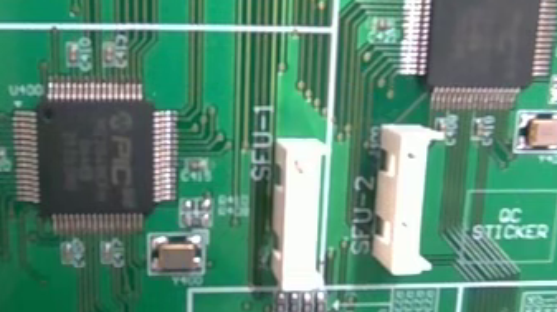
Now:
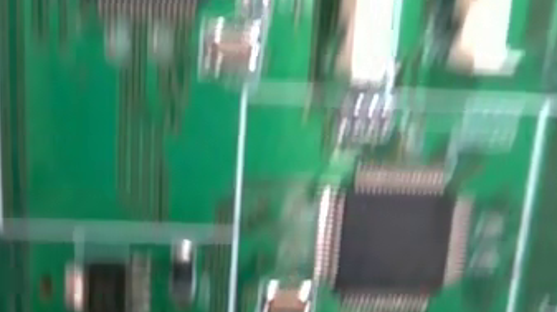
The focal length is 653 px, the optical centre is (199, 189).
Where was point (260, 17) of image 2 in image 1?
[201, 227]
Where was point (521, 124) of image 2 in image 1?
[441, 303]
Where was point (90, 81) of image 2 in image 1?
[49, 289]
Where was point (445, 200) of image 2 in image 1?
out of view
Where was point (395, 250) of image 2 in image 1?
out of view
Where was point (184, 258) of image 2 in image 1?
out of view
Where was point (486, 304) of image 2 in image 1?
out of view
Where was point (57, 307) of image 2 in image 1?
out of view
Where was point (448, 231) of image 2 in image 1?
out of view
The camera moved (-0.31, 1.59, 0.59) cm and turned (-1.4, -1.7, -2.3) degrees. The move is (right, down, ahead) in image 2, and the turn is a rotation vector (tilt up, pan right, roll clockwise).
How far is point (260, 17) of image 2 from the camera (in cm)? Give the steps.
Same point in image 1: (201, 227)
Lens distortion: small
Without the rotation = (201, 227) rotated by (1.4, 1.7, 2.3) degrees = (219, 211)
Shift in y = 211 - 17 = 194 px
Pixels from centre = 211 - 189 = 22 px
Depth = (focal length * move down - pixels from centre * move ahead) / shift = (653 * 1.59 - 22 * 0.59) / 194 = (1038.27 - 12.98) / 194 = 1025.29 / 194 = 5.3 cm
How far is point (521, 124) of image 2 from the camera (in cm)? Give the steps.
Same point in image 1: (441, 303)
Lens distortion: small
Without the rotation = (441, 303) rotated by (1.4, 1.7, 2.3) degrees = (458, 298)
Shift in y = 298 - 124 = 174 px
Pixels from centre = 298 - 189 = 109 px
Depth = (focal length * move down - pixels from centre * move ahead) / shift = (653 * 1.59 - 109 * 0.59) / 174 = (1038.27 - 64.31) / 174 = 973.96 / 174 = 5.6 cm
